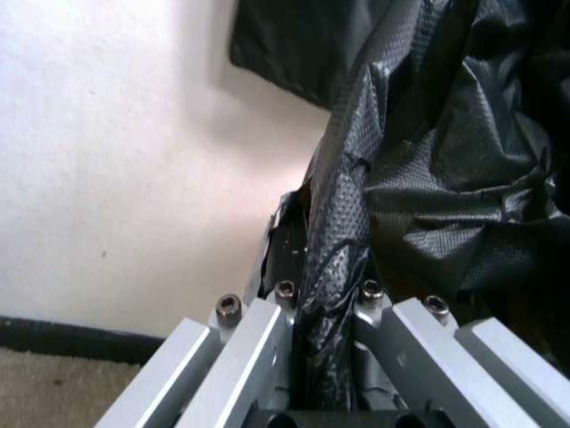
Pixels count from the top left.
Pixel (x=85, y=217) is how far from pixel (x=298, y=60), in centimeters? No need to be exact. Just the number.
26

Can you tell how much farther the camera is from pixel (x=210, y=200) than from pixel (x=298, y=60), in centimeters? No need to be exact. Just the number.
9

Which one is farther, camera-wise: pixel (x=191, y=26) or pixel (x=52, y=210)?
pixel (x=52, y=210)

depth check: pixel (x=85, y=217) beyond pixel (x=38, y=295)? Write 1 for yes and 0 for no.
0

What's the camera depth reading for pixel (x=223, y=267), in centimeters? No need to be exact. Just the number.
40

